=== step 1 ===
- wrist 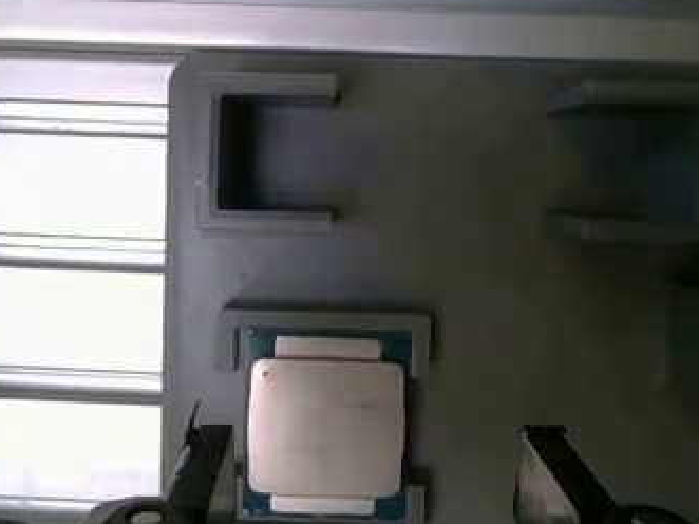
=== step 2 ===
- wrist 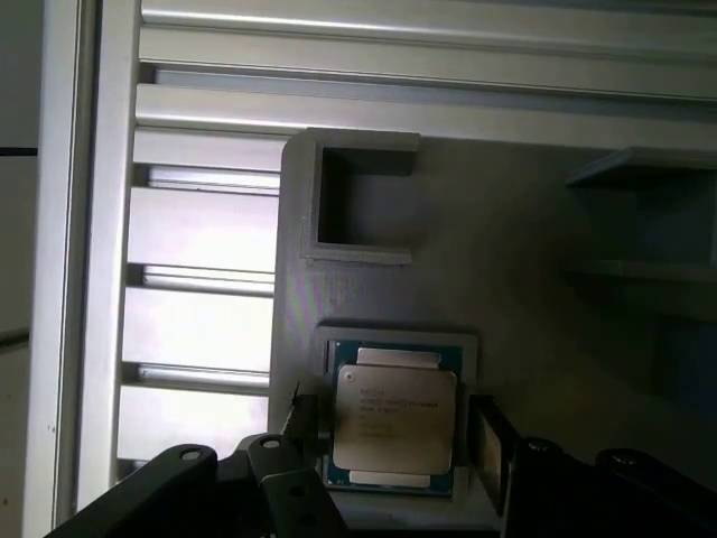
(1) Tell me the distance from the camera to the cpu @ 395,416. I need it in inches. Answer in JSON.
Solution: {"estimate_in": 6.0}
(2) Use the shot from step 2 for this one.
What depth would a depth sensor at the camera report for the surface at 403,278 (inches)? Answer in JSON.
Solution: {"estimate_in": 6.5}
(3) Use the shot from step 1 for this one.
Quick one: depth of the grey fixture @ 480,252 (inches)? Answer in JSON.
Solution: {"estimate_in": 9.4}
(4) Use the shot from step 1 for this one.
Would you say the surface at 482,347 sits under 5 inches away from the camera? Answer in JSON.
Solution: {"estimate": false}
